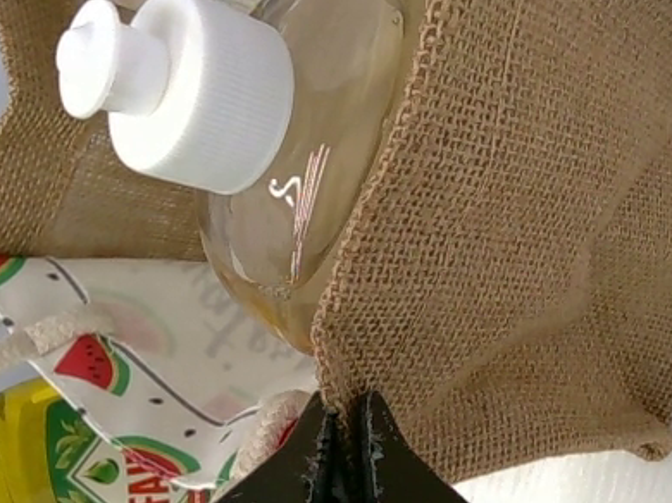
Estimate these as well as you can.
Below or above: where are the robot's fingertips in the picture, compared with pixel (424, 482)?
above
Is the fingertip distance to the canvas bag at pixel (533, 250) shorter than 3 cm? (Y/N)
N
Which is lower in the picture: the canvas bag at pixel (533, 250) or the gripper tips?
the gripper tips
